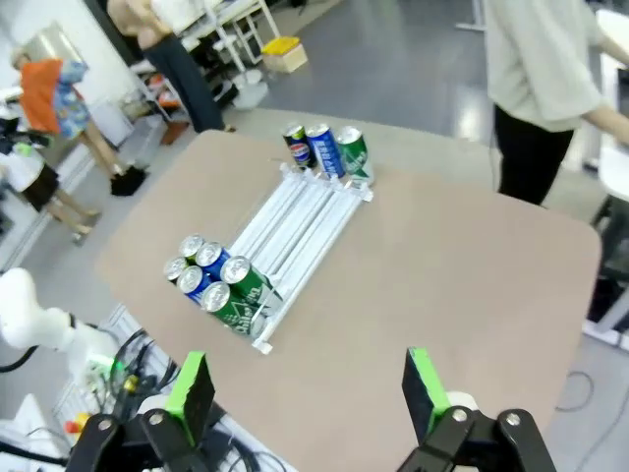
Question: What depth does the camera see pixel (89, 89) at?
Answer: 321cm

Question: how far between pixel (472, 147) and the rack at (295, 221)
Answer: 154cm

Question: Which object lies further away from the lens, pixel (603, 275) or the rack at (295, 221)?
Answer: pixel (603, 275)

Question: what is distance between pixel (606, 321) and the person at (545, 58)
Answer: 106cm

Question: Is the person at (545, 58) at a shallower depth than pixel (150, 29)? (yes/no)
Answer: yes

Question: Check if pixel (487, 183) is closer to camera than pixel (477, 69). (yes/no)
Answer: yes

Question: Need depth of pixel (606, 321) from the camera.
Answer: 101cm

